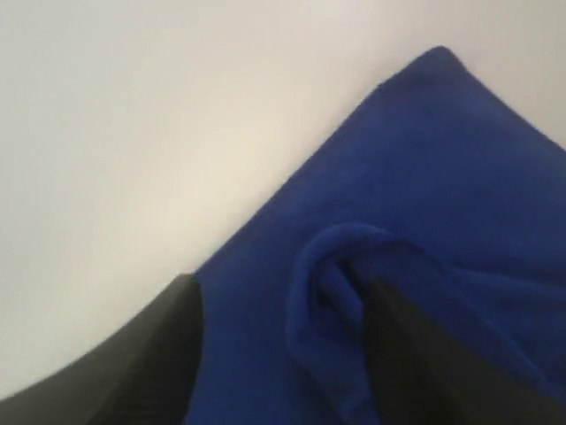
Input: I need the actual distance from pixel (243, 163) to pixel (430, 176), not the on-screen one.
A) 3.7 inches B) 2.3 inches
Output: A) 3.7 inches
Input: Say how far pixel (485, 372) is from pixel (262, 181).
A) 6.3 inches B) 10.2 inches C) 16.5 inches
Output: A) 6.3 inches
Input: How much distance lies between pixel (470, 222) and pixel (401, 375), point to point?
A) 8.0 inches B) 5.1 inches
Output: B) 5.1 inches
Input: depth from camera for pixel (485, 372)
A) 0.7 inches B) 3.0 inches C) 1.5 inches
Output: B) 3.0 inches
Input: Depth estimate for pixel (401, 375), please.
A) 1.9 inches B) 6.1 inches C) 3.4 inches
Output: C) 3.4 inches
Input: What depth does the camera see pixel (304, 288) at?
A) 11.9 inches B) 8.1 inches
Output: B) 8.1 inches
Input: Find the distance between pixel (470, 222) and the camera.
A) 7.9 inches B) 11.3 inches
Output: A) 7.9 inches
